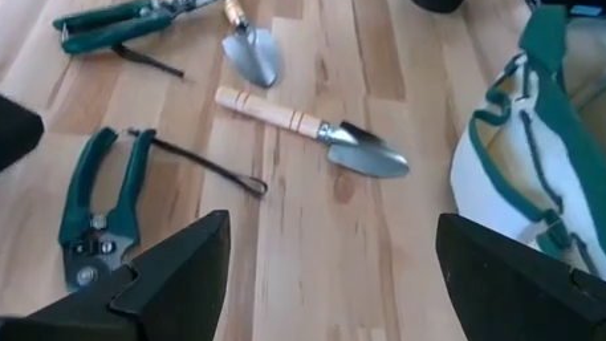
axial distance tip to the wooden handle located at x=236, y=100 (centimetres):
27.0
camera range to the bag located at x=537, y=186 (centimetres):
25.3
end effector to the trowel located at x=361, y=151 axial (centimetres):
25.1
the trowel located at x=361, y=151 lateral displacement (centimetres):
right: 4.5
the wooden handle located at x=236, y=100 offset from gripper (L/R) (centimetres):
left: 6.1
the bag located at x=537, y=186 left or right of hand:
right
